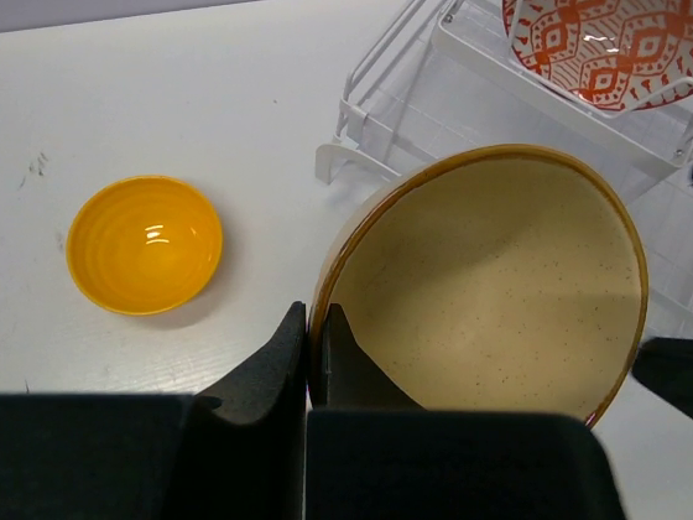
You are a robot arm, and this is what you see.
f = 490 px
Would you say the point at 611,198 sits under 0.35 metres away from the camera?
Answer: yes
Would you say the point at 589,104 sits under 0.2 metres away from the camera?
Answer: no
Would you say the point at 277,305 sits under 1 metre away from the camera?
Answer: yes
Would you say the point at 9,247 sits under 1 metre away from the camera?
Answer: yes
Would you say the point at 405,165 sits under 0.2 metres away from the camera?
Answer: no
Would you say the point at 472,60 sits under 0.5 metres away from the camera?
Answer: yes
